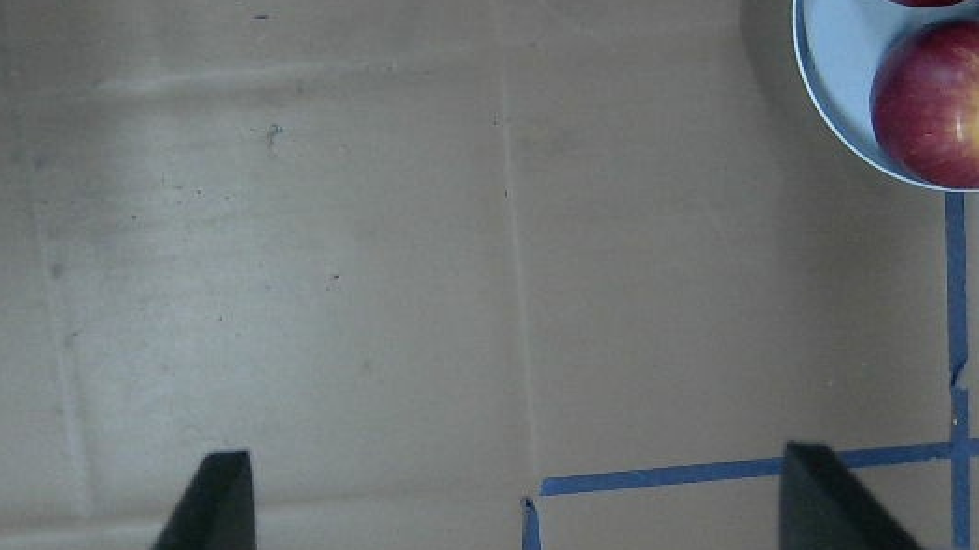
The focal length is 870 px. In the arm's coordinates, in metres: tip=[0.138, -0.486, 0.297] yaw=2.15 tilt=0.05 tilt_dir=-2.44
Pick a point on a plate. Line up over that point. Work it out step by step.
Plate: pixel (843, 27)
Where the gripper would land: (479, 239)
Offset right in the picture ≈ 0.186 m
Offset up in the picture ≈ 0.105 m
Picture right, in the arm's axes = (cos(yaw), sin(yaw)) = (cos(2.15), sin(2.15)) = (-0.547, 0.837)
Picture up, in the arm's axes = (-sin(yaw), cos(yaw)) = (-0.837, -0.547)
Move = offset right × picture right + offset up × picture up = 0.186 × (-0.547, 0.837) + 0.105 × (-0.837, -0.547) = (-0.190, 0.098) m
New position = tip + move = (0.138, -0.486) + (-0.190, 0.098) = (-0.052, -0.388) m
Distance to move = √((-0.190)² + 0.098²) = 0.214 m
Lined up to begin with (within 0.02 m)? 0.214 ≥ 0.02, so no
